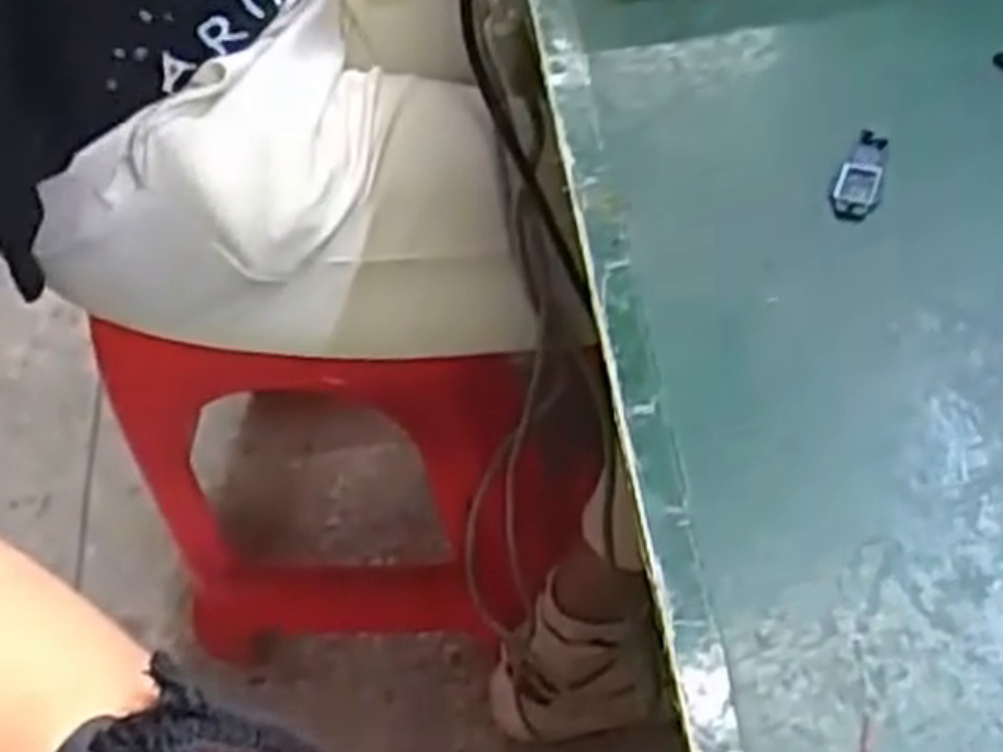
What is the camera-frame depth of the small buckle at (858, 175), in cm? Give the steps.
Edge pixels: (873, 131), (846, 220)
True size across the line of sight ~ 3.2 cm
Size in pixels = sqrt((873 - 846)**2 + (220 - 131)**2) = 93 px
Focal length ~ 1230 px
Distance = focal length * true size / size in pixels = 1230 * 3.2 / 93 = 42.3 cm
